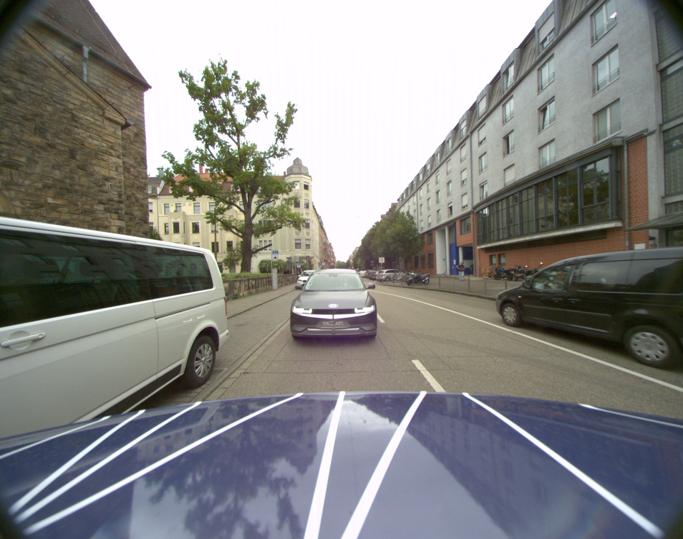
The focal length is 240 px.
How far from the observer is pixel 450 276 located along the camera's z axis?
2982 cm

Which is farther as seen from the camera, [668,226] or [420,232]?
[420,232]

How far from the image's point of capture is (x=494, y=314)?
8.84m

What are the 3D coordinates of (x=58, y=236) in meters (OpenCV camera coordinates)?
(-8.15, -1.03, 6.86)

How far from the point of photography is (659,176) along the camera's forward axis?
35.2ft

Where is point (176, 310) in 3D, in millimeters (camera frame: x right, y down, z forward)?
(-1996, 462, 2871)

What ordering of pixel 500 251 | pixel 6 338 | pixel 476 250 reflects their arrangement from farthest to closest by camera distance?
1. pixel 476 250
2. pixel 500 251
3. pixel 6 338

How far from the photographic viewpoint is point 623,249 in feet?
39.6

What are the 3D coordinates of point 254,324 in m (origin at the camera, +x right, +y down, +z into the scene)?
(-2.85, 1.68, 7.73)

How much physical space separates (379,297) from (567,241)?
1239cm

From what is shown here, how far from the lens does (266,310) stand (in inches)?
400

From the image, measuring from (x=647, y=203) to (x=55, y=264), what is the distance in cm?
1889

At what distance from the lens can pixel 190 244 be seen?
42955mm

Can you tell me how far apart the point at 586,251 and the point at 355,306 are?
650 inches

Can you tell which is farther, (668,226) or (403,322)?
(668,226)

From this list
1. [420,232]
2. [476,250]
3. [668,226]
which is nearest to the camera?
[668,226]

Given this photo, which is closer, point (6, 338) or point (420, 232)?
point (6, 338)

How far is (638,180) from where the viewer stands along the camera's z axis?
11.4 meters

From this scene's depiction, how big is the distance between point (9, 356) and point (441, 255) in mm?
38632

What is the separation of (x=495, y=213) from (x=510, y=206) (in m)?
1.82

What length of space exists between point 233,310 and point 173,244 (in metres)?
41.4

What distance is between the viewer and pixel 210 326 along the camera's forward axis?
354 centimetres

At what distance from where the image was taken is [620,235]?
12.2 m
